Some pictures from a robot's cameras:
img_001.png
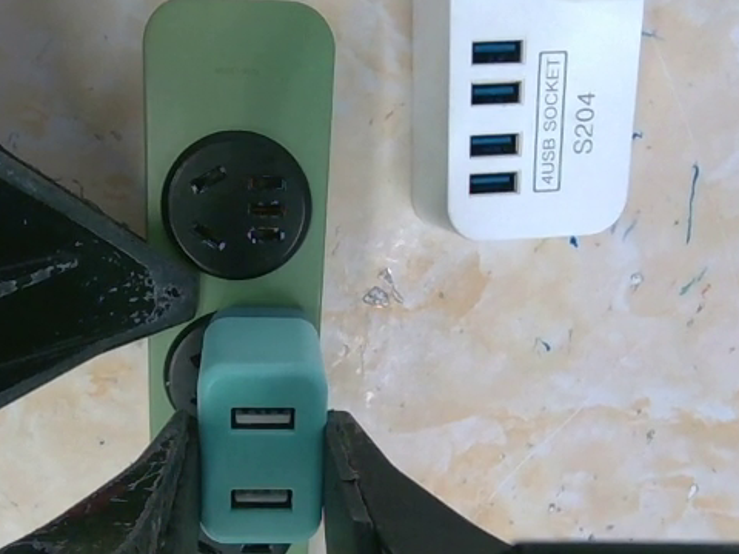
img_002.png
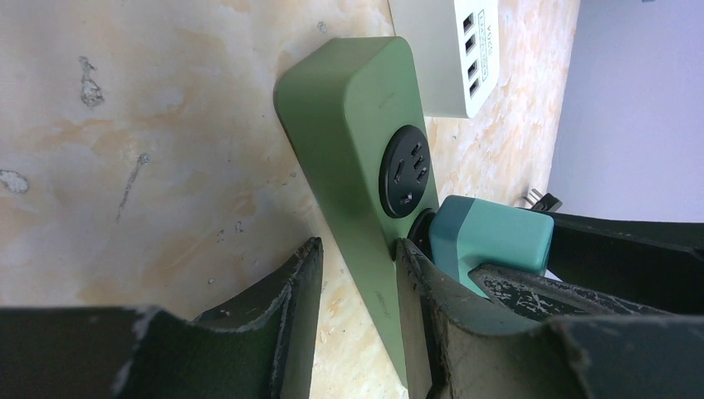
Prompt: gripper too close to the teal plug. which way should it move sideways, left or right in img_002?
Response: Left.

